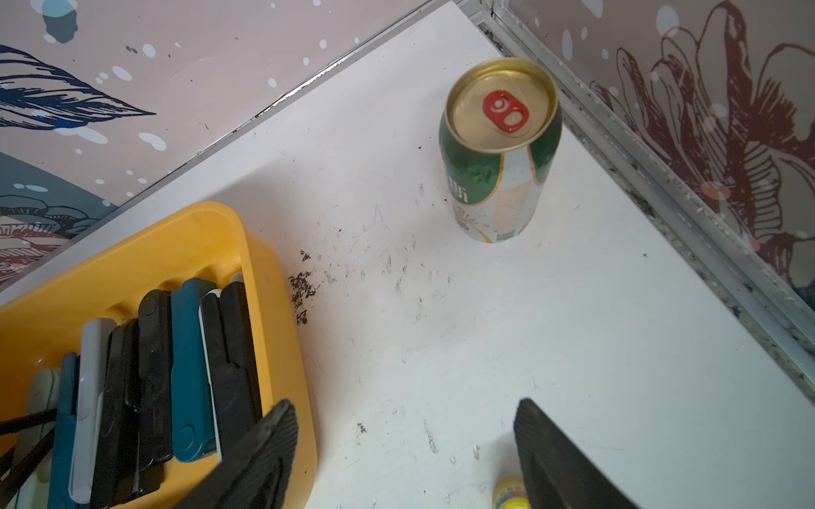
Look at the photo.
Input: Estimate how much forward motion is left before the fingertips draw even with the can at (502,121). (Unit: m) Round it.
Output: 0.09m
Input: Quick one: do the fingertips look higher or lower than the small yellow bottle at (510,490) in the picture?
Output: higher
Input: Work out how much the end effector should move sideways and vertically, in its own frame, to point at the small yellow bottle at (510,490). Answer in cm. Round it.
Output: 6cm to the right, then 11cm down
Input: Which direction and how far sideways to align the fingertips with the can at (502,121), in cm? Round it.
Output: 5cm to the right
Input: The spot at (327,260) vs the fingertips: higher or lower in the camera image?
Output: higher
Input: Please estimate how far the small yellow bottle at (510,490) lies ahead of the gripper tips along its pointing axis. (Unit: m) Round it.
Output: 0.03m
